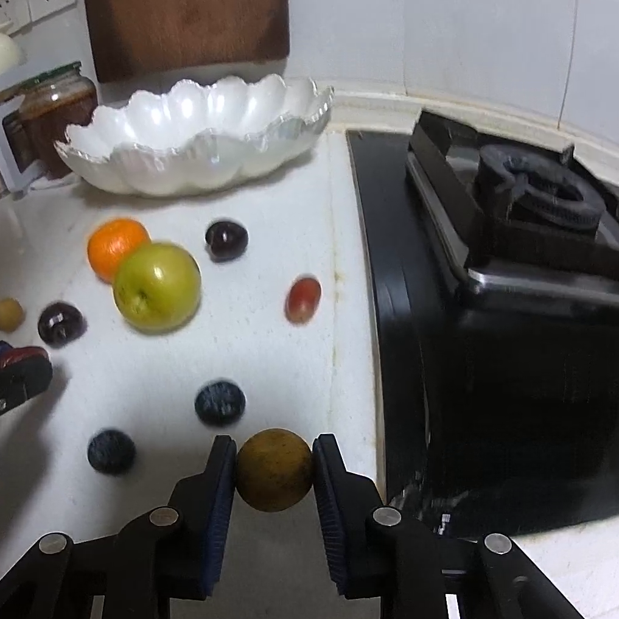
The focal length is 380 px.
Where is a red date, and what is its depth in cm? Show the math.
Pixel: (304, 297)
Edges: (293, 323), (312, 277)
Span in the image = √((312 - 293)² + (323 - 277)²) = 50 px
Physical span ≈ 2.8 cm
Depth = focal length · physical span / span in the image = 380 · 2.8 / 50 = 21.3 cm
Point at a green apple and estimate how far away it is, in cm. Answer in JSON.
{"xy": [158, 281], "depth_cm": 17.7}
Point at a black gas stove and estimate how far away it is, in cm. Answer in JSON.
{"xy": [567, 363], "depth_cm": 16.7}
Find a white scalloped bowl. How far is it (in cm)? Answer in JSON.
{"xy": [195, 138], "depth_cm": 22.7}
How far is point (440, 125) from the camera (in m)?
0.281
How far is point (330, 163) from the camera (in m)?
0.344
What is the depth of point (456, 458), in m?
0.140
